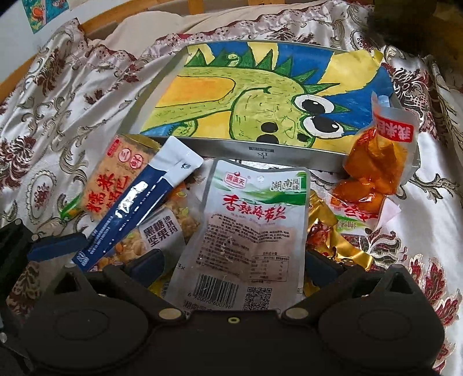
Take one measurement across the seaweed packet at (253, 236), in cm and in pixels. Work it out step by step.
True size ≈ 8.8 cm
Endpoints: (194, 233), (305, 240)
Apparent size = √((305 - 194)² + (240 - 233)²) = 111 px
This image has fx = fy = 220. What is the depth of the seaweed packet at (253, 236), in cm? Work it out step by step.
Distance = focal length · true size / apparent size = 220 · 8.8 / 111 = 17.4 cm
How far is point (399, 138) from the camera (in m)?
0.109
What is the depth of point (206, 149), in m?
0.226
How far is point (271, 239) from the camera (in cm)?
17.0
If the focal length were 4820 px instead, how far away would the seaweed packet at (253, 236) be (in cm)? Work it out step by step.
Distance = focal length · true size / apparent size = 4820 · 8.8 / 111 = 382.1 cm
